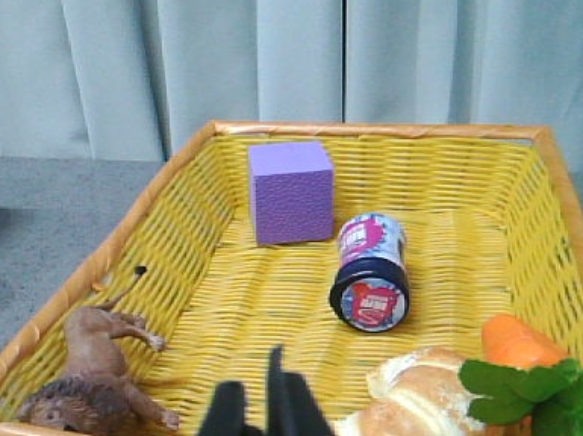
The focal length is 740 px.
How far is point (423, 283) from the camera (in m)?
0.523
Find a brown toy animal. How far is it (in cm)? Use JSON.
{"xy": [93, 398], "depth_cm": 35.6}
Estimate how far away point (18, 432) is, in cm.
31.4
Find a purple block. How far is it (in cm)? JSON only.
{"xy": [291, 173], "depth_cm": 54.7}
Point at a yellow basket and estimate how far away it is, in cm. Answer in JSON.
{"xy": [483, 199], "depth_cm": 60.8}
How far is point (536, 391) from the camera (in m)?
0.307
